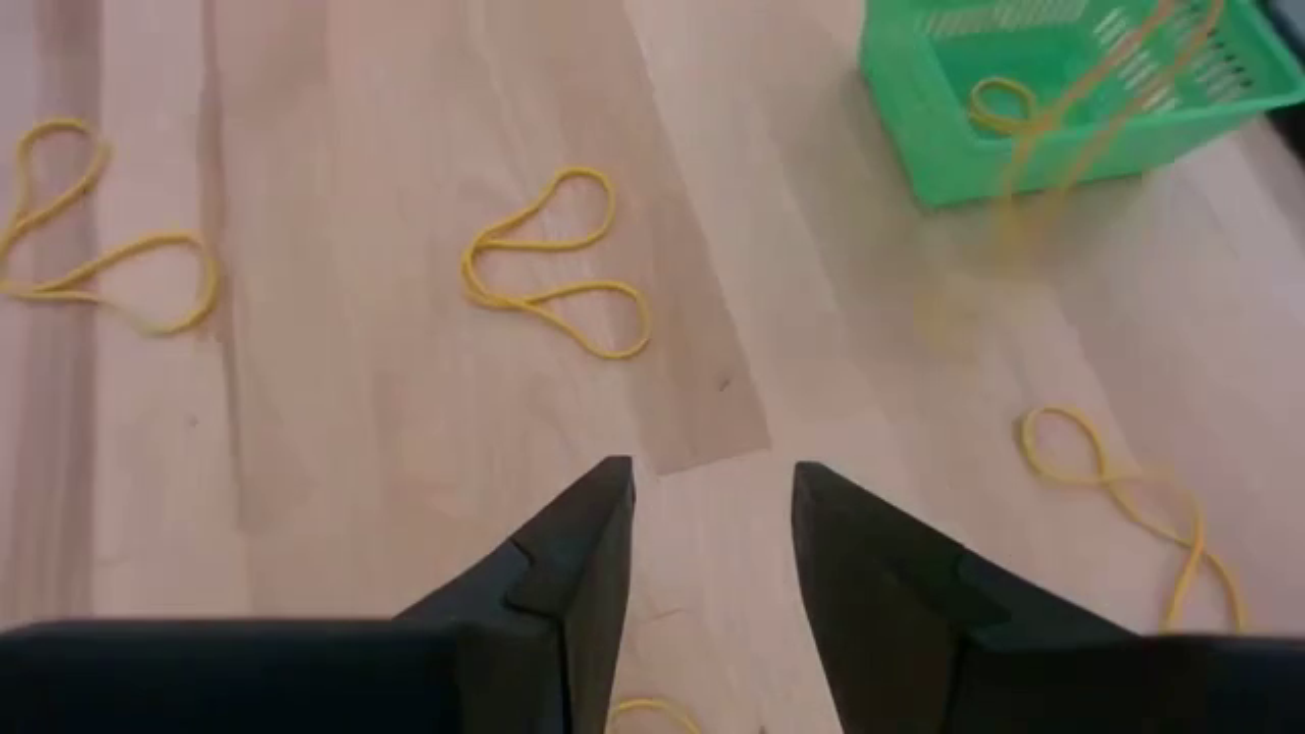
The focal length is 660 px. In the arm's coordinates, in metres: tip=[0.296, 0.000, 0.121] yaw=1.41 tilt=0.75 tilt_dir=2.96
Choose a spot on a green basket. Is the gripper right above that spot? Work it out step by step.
Green basket: at (1244, 58)
Spot straight below the gripper: (677, 568)
Gap right in the image ≈ 0.237 m
Gap up in the image ≈ 0.201 m
Image right, in the arm's axes = (cos(yaw), sin(yaw)) = (cos(1.41), sin(1.41)) = (0.160, 0.987)
Image up, in the arm's axes = (-sin(yaw), cos(yaw)) = (-0.987, 0.160)
Move = gap right · image right + gap up · image up = 0.237 · (0.160, 0.987) + 0.201 · (-0.987, 0.160) = (-0.160, 0.266) m
Target = tip + move = (0.296, 0.000) + (-0.160, 0.266) = (0.136, 0.266) m
Distance to move = √((-0.160)² + 0.266²) = 0.310 m
Lined up (within 0.02 m)? 0.310 ≥ 0.02, so no
